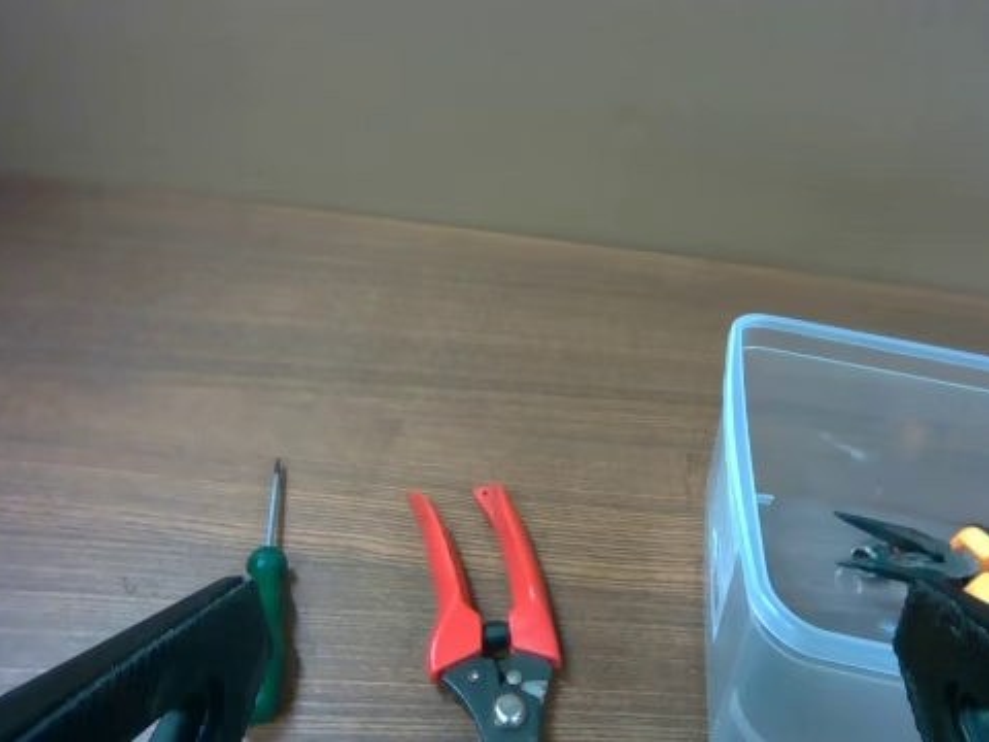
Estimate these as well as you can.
In order to align with the green-handled screwdriver, should the arm translate left or right? Tell me briefly.
Left!
How much more must the gripper move forward for its fingers to be level with the green-handled screwdriver? Tell me briefly.
Around 0.143 meters forward.
